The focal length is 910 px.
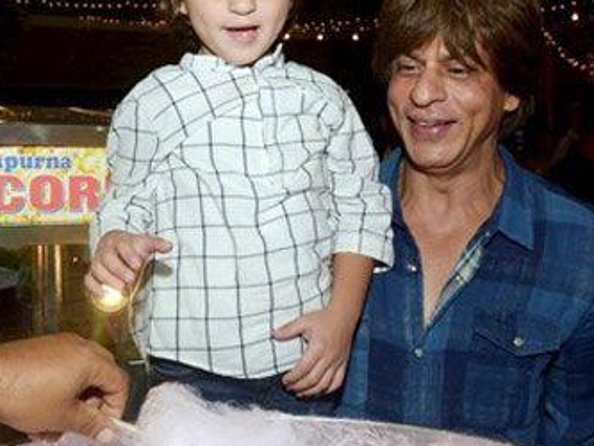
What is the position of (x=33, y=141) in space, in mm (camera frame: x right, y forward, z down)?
(-757, 2743, -236)

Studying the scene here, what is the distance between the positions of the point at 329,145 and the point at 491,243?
0.47 meters

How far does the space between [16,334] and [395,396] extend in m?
2.19

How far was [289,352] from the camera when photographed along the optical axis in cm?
216

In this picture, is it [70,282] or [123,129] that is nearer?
[123,129]

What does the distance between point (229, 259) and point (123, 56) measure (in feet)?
41.4

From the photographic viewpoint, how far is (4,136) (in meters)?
2.69

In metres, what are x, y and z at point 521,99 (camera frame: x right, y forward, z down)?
(0.59, 2.36, -0.33)

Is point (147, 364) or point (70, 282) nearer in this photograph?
point (147, 364)

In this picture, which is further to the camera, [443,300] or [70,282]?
[70,282]

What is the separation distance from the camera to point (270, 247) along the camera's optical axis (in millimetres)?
2133

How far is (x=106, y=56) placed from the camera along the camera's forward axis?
14173 millimetres

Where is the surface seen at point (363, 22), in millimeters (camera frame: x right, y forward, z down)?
(786, 10816, -2391)

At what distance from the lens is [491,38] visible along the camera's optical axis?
2.17 m

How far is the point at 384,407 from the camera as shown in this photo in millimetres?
2152

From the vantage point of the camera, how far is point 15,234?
9.10ft

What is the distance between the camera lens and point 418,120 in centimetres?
220

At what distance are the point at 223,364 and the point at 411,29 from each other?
91 centimetres

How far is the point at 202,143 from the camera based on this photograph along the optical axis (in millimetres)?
2154

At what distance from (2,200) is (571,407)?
169 cm

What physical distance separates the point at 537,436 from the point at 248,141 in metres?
0.98
